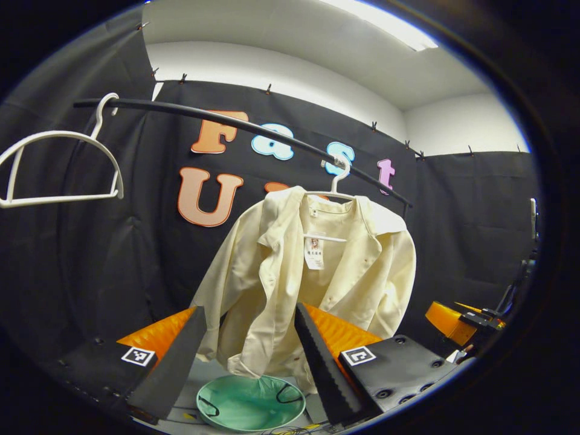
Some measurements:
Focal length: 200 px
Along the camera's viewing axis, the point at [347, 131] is 1130 millimeters out.
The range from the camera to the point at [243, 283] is 367 millimeters.
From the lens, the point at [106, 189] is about 520 millimeters away.
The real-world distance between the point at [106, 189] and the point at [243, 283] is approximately 731 millimeters.
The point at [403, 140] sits 1374 millimeters from the camera.
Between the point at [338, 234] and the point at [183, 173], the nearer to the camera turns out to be the point at [338, 234].
